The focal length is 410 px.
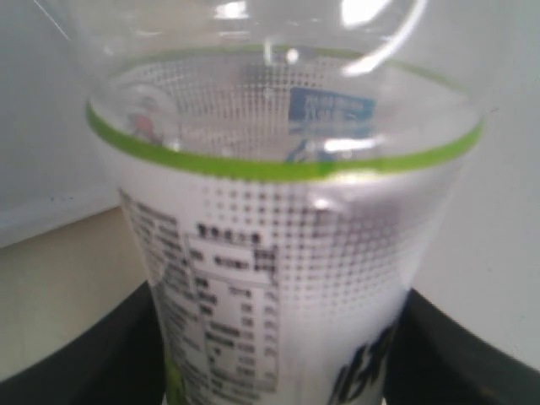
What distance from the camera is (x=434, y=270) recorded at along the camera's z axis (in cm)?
28.2

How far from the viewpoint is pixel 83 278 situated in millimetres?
182

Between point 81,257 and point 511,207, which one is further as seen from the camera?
point 511,207

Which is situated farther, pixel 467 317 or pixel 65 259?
pixel 467 317

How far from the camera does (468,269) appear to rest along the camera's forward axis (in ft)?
0.873

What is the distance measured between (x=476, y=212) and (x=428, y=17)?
133 millimetres

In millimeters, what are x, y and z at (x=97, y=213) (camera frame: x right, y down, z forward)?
(-85, 14, 207)

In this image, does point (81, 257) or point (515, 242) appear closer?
point (81, 257)

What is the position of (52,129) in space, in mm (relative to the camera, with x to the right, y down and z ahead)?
(-115, -29, 222)

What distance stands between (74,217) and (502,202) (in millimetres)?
238

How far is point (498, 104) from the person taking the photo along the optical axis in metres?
0.257

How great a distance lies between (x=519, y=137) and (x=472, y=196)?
0.043 meters

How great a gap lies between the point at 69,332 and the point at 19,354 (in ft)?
0.061

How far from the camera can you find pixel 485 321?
259mm

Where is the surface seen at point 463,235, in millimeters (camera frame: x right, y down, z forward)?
(125, 33, 269)

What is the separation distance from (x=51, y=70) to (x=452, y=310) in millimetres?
292

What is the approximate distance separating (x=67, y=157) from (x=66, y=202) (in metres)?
0.030

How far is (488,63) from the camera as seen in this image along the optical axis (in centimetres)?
26.4

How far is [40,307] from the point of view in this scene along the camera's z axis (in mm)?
165

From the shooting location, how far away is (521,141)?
0.246m

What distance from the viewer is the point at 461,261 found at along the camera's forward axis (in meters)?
0.270
